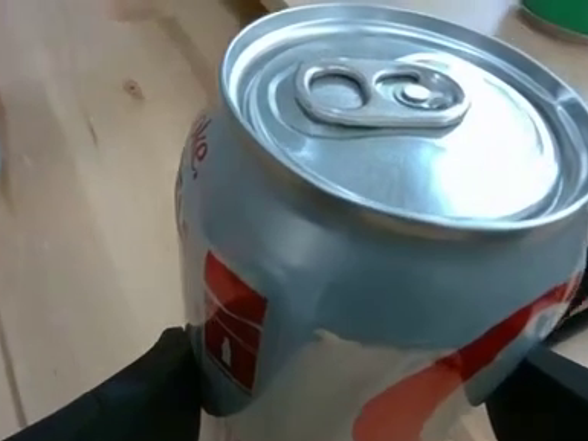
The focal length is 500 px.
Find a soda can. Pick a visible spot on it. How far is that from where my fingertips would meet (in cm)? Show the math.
Where the fingertips would meet: pixel (358, 355), depth ≈ 10.9 cm
Soda can: pixel (396, 157), depth ≈ 6.4 cm
Forward = object depth - fingertip depth = 6.4 - 10.9 = -4.5 cm
Right of the fingertips ≈ 0.0 cm
Down from the fingertips ≈ -3.3 cm
Total distance = √(forward² + right² + down²) = √((-4.5)² + 0.0² + (-3.3)²) = 5.6 cm
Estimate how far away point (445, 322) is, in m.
0.061
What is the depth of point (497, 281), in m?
0.061
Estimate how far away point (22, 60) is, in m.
0.258
